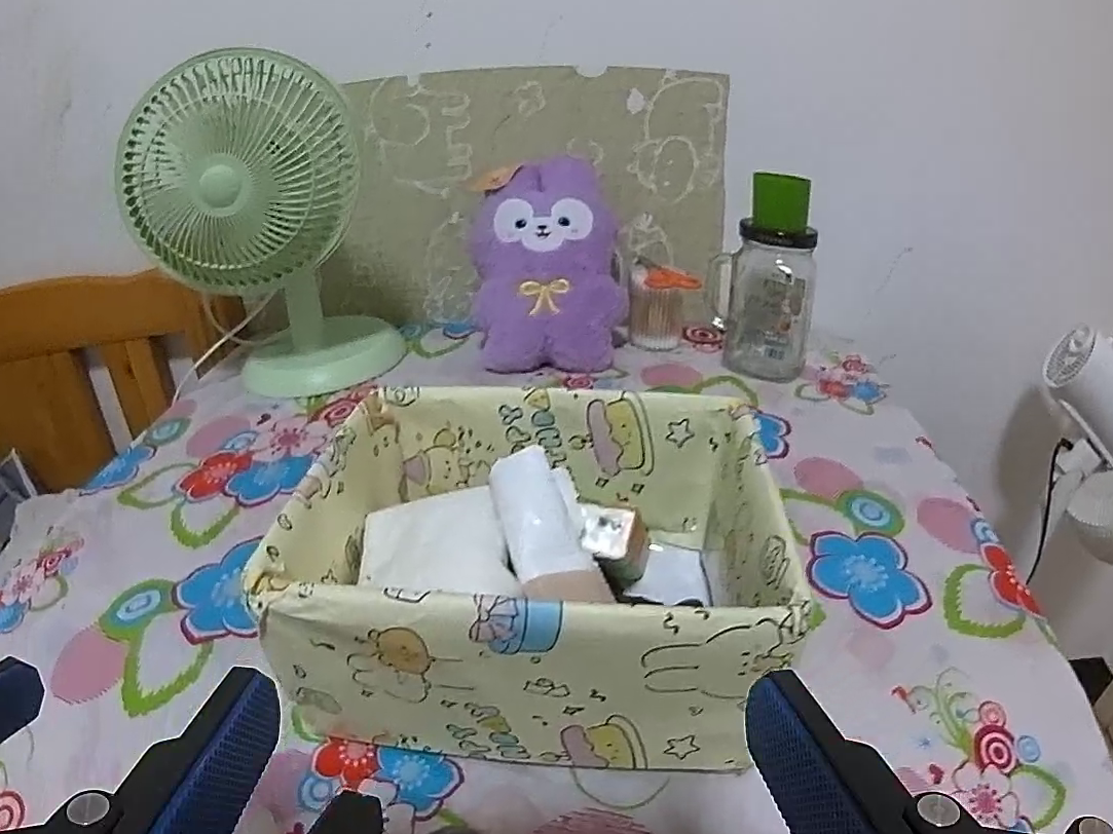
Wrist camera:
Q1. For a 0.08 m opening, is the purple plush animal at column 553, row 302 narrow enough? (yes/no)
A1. No.

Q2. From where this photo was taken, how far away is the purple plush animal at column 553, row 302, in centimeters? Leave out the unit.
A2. 53.1

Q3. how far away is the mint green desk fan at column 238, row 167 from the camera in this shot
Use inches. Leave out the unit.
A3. 15.6

